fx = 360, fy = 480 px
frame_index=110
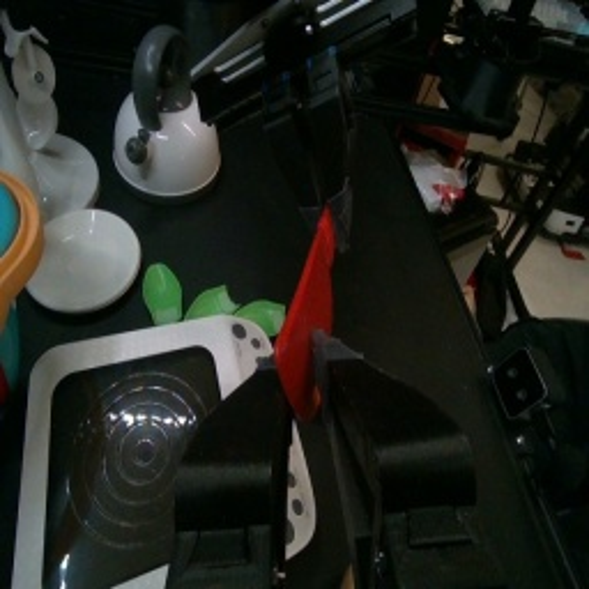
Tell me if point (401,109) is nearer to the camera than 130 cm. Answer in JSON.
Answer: {"value": true}
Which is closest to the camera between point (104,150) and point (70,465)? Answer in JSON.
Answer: {"value": "point (70,465)"}
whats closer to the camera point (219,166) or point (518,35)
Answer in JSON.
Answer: {"value": "point (219,166)"}
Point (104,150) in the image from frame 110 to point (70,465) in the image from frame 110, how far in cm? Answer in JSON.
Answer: {"value_cm": 29.6}
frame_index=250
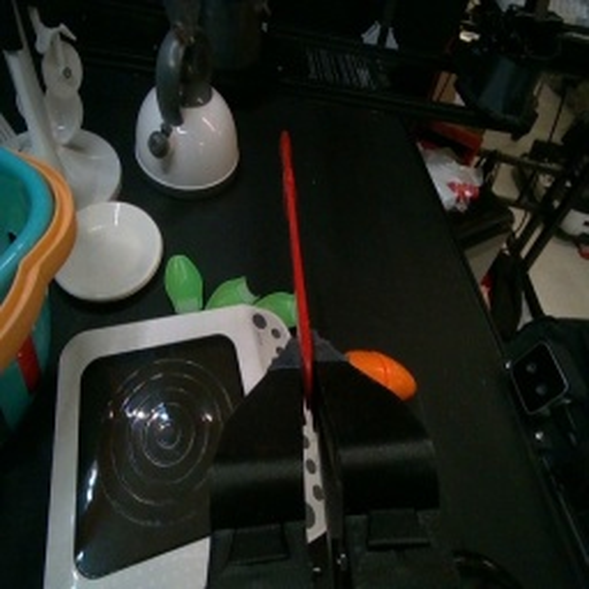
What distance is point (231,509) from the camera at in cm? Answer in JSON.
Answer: {"value_cm": 6.9}
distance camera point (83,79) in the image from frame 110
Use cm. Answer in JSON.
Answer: {"value_cm": 47.4}
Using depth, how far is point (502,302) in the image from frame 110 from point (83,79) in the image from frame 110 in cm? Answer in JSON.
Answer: {"value_cm": 141.0}
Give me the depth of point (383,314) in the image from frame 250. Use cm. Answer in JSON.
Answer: {"value_cm": 37.4}
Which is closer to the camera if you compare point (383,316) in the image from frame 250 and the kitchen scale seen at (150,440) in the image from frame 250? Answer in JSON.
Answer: {"value": "kitchen scale seen at (150,440) in the image from frame 250"}
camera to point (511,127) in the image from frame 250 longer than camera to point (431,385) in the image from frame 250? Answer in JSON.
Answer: {"value": true}
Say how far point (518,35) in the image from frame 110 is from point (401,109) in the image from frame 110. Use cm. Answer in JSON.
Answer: {"value_cm": 21.0}
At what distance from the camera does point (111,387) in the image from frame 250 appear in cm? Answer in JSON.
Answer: {"value_cm": 24.8}
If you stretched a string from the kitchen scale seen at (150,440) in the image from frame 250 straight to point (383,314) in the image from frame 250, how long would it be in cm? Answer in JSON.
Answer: {"value_cm": 23.8}
